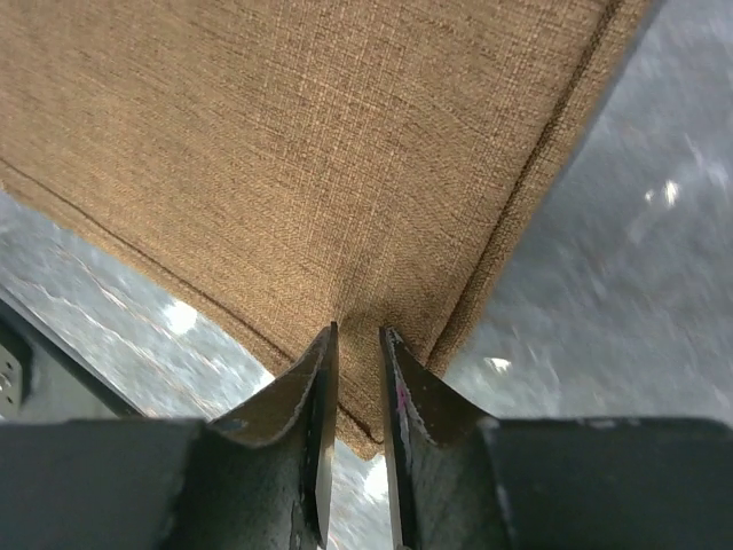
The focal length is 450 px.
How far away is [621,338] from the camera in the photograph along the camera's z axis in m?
0.120

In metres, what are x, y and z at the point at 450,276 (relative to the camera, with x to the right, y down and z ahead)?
(0.025, 0.000, 0.132)

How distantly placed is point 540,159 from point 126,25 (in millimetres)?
142

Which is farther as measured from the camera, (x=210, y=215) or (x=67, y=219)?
(x=67, y=219)

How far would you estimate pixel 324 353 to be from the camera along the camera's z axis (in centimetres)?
12.3

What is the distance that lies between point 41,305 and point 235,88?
0.668 feet

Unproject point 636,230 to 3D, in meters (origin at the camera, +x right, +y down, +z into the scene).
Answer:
(0.066, -0.011, 0.109)

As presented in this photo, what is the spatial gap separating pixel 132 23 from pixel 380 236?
11.1 centimetres

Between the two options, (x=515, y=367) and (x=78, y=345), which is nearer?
(x=515, y=367)

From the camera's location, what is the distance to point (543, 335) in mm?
129

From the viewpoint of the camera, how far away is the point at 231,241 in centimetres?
16.6

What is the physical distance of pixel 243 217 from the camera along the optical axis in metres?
0.159

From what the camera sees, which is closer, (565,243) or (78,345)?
(565,243)

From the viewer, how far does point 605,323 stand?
120mm

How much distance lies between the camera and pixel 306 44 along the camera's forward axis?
0.406 ft

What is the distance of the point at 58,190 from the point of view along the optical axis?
7.98 inches

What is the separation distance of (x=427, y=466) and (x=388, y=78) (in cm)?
9.6
